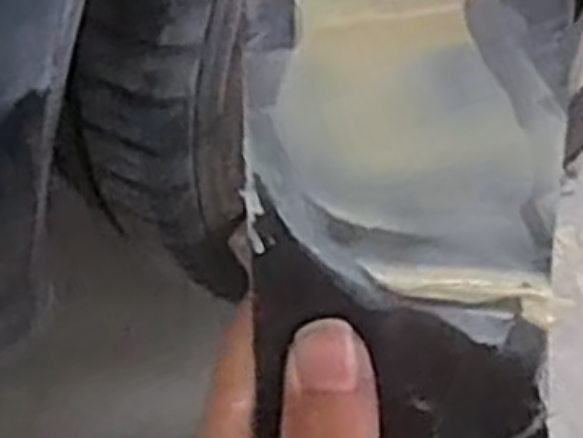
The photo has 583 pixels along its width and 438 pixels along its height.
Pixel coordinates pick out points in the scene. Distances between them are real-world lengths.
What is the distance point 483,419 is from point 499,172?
63mm

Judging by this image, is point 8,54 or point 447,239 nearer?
point 447,239

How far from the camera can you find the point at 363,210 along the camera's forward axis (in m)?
0.248

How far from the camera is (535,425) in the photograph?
27.2cm

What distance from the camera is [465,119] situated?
9.67 inches

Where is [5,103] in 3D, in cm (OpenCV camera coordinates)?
(-9.6, -3.9, 37.0)

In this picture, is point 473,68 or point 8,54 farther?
point 8,54

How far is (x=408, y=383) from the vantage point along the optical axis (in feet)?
0.860

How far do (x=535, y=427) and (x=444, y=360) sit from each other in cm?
3.2

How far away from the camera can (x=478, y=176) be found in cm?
25.1

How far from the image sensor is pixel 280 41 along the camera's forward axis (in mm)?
234

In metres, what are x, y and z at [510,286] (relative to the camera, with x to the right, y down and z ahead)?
(0.053, 0.016, 0.260)

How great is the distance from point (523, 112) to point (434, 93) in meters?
0.023

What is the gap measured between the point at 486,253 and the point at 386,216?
0.027 m

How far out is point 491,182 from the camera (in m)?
0.252

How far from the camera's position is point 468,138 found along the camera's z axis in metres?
0.247

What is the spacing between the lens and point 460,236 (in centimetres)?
25.4

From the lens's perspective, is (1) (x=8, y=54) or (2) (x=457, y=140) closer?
(2) (x=457, y=140)

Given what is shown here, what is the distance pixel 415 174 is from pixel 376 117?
0.056ft

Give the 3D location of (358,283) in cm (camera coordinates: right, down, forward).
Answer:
(1.6, 1.5, 25.4)

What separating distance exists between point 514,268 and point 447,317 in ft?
0.065
